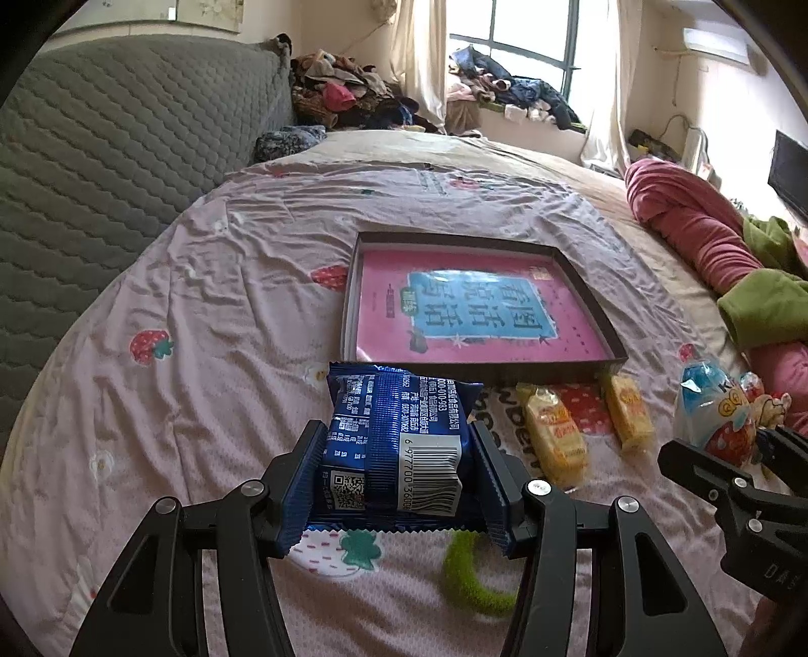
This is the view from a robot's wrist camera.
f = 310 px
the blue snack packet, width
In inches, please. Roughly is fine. 2 in
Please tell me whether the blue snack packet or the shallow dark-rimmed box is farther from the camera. the shallow dark-rimmed box
